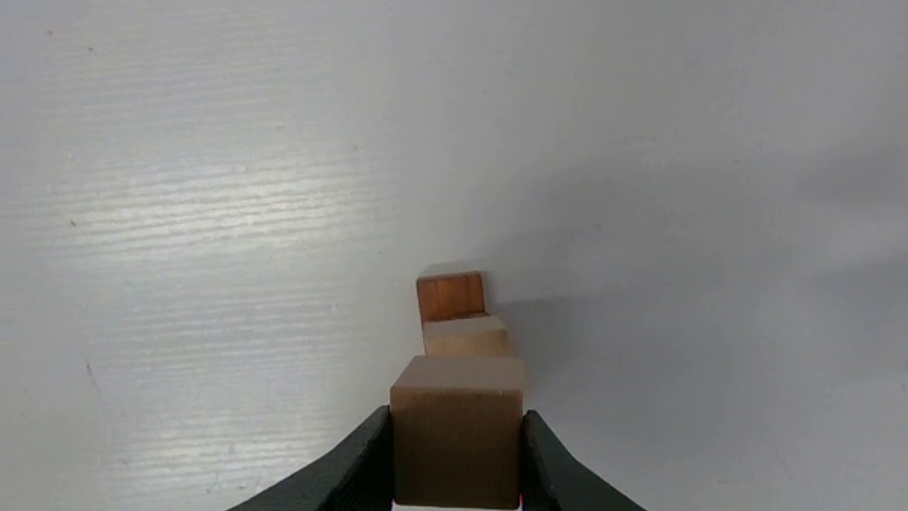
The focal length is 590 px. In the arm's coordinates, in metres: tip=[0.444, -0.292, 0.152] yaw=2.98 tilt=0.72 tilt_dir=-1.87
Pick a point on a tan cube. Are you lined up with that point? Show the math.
Tan cube: at (455, 405)
Spot straight below the gripper: (457, 415)
Gap right in the picture ≈ -0.002 m
Gap up in the picture ≈ 0.006 m
Picture right, in the arm's axes = (cos(yaw), sin(yaw)) = (cos(2.98), sin(2.98)) = (-0.987, 0.161)
Picture up, in the arm's axes = (-sin(yaw), cos(yaw)) = (-0.161, -0.987)
Move = gap right * picture right + gap up * picture up = -0.002 * (-0.987, 0.161) + 0.006 * (-0.161, -0.987) = (0.001, -0.006) m
New position = tip + move = (0.444, -0.292) + (0.001, -0.006) = (0.445, -0.298) m
Distance to move = sqrt(0.001^2 + (-0.006)^2) = 0.006 m
Lined up (within 0.02 m)? 0.006 < 0.02, so yes
